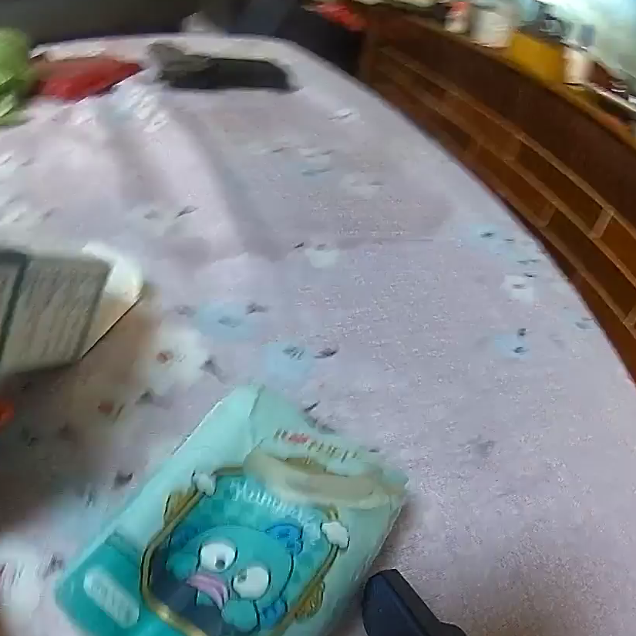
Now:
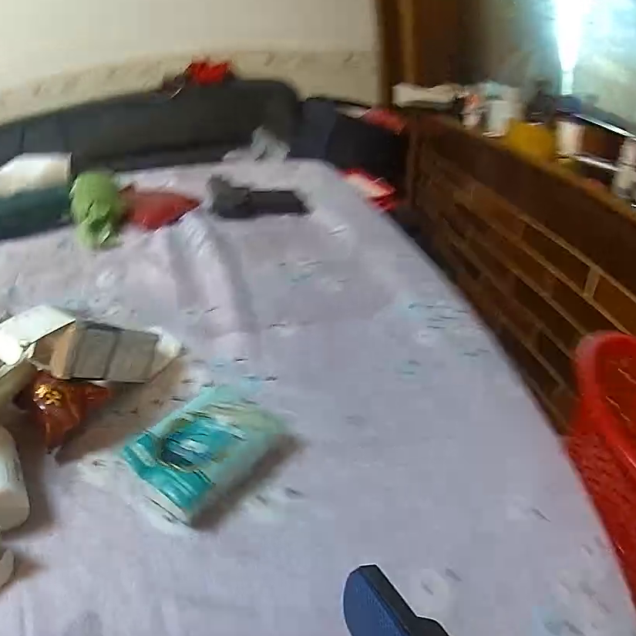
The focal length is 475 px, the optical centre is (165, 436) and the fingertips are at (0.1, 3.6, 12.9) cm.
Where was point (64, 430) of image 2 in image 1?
out of view
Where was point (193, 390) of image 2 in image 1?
[182, 377]
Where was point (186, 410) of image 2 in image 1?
[194, 457]
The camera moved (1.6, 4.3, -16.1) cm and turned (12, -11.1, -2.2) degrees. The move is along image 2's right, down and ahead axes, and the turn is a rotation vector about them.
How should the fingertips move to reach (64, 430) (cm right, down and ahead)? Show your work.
In image 1: out of view, so can't triangulate
Estimated depth: about 27.8 cm
Right of the camera = (x - centre x) * depth / focal length = (64 - 165) * 27.8 / 475 = -5.9 cm
Down from the camera = (y - centre y) * depth / focal length = (430 - 436) * 27.8 / 475 = -0.4 cm
Offset = (right, down, depth) - fingertips = (-5.9, -0.4, 27.8) - (0.1, 3.6, 12.9) = (-6.0, -4.0, 14.9) cm
Would the fingertips close on that exact spot? no
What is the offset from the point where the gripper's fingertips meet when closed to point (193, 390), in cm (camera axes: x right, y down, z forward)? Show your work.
In image 1: (182, 377)
Lens distortion: small
Corrected for the turn = (182, 377) rotated by (-12, 11.1, 2.2) degrees = (276, 479)
Disparity in y = 479 - 390 = 89 px
Pixels from centre = 479 - 436 = 43 px
Depth = (focal length * move down - pixels from centre * move ahead) / disparity = (475 * 4.3 - 43 * (-16.1)) / 89 = (2042.5 - (-692.3)) / 89 = 2734.8 / 89 = 30.7 cm
Right of the camera = (x - centre x) * depth / focal length = (193 - 165) * 30.7 / 475 = 1.8 cm
Down from the camera = (y - centre y) * depth / focal length = (390 - 436) * 30.7 / 475 = -3.0 cm
Offset = (right, down, depth) - fingertips = (1.8, -3.0, 30.7) - (0.1, 3.6, 12.9) = (1.7, -6.6, 17.8) cm
Would the fingertips close on that exact spot? no
